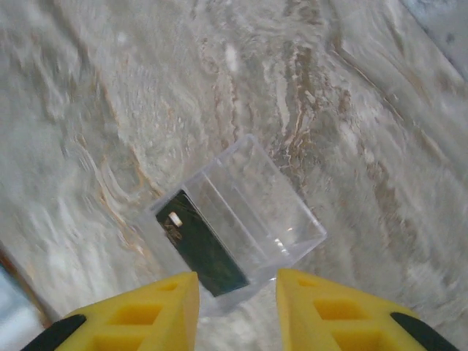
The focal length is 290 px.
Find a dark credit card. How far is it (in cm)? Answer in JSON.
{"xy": [205, 252], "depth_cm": 22.5}
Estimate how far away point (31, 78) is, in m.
0.262
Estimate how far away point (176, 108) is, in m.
0.285
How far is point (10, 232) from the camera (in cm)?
23.5
